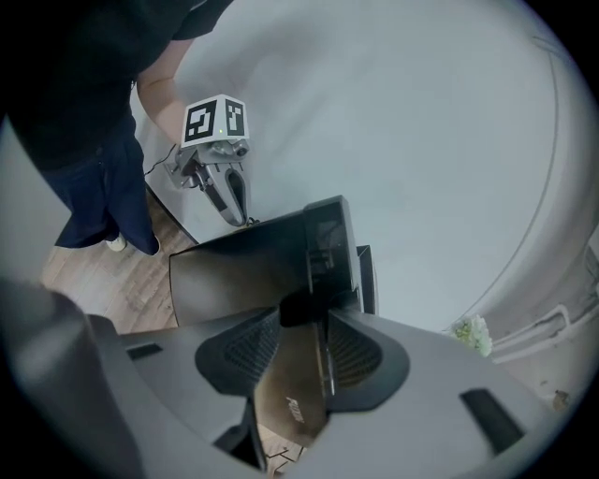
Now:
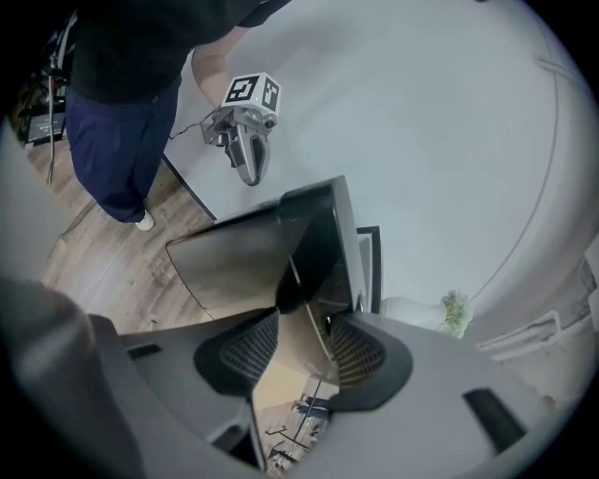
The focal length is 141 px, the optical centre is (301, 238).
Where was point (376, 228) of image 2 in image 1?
[367, 247]
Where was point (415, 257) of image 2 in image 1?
[413, 270]
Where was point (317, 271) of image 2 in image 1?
moved
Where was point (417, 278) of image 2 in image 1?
[416, 291]
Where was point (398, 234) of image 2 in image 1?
[393, 246]
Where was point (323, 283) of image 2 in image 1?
moved
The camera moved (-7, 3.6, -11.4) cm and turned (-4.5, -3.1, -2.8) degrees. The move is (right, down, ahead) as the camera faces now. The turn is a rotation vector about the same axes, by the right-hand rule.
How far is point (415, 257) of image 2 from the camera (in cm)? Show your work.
In image 1: (413, 270)
Lens distortion: too large to triangulate
Depth ≈ 72.1 cm
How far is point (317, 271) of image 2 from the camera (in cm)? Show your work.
In image 1: it moved, so can't triangulate
Depth ≈ 9.3 cm
